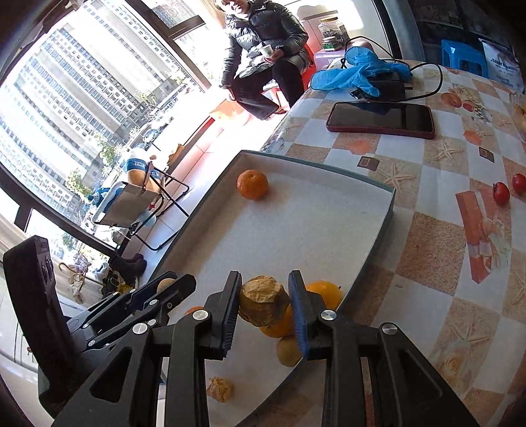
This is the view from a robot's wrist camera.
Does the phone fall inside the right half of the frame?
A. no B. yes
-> B
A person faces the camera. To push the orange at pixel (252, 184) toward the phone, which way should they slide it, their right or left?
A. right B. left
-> B
